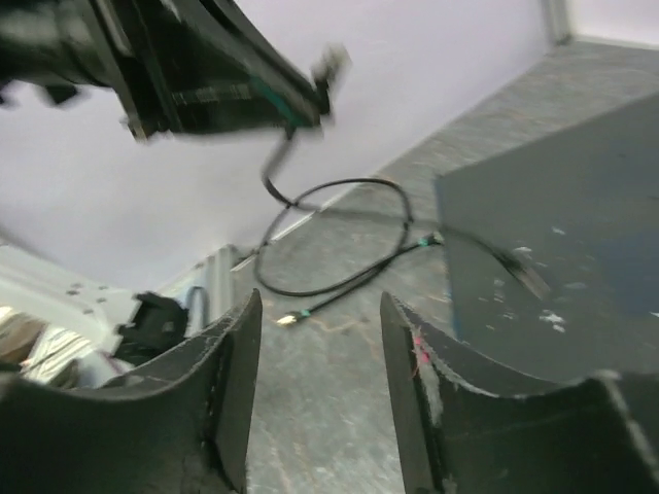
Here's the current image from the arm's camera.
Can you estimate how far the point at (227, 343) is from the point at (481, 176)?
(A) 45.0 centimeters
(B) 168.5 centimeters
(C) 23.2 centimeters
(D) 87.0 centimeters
A
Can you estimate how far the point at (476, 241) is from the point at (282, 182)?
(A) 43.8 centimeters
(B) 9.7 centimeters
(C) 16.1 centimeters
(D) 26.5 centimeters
A
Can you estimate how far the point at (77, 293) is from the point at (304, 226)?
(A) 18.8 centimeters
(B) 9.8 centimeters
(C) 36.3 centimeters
C
